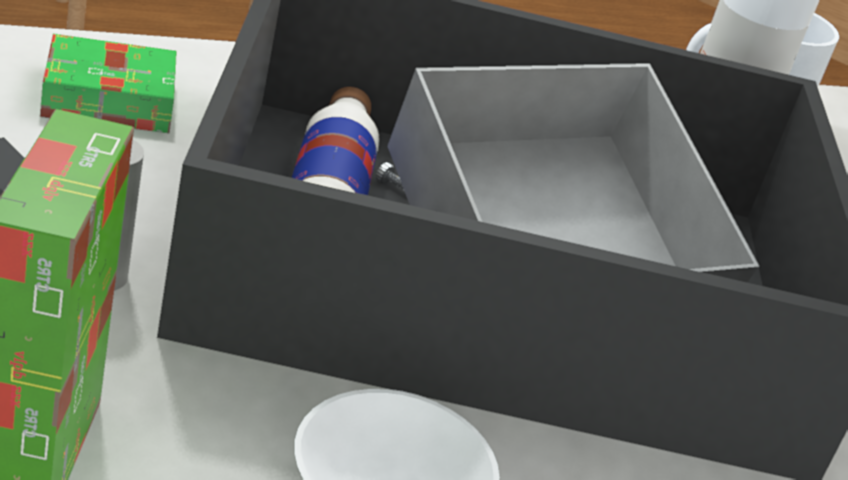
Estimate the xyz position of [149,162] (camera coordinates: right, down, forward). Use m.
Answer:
(-0.187, -0.053, 0.970)

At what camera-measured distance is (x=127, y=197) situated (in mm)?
812

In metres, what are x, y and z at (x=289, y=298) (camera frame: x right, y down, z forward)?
(-0.076, 0.033, 0.799)

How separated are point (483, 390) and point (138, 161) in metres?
0.237

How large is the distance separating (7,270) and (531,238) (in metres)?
0.291

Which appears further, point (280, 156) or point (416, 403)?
point (280, 156)

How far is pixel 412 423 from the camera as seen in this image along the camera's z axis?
0.783 m

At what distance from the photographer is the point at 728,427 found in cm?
82.6

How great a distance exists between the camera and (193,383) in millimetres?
797

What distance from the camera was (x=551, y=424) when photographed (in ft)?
2.738

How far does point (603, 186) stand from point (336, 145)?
0.630 ft

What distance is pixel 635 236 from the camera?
0.967 metres

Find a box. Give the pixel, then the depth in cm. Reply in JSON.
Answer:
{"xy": [110, 82], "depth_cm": 98.8}

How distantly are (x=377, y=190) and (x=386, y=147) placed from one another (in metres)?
0.062

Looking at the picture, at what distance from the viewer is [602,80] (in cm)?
97.2

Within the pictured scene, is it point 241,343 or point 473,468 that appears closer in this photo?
point 473,468

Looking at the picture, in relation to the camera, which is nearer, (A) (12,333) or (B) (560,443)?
(A) (12,333)

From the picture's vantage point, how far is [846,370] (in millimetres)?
797
